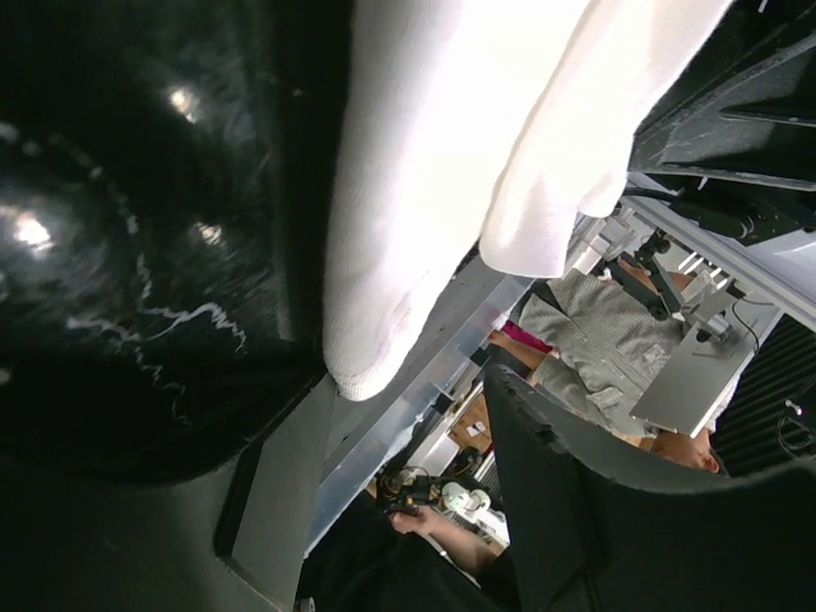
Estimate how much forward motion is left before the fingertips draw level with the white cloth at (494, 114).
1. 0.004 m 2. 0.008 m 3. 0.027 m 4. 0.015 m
3
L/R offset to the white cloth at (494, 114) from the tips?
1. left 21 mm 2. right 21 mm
2
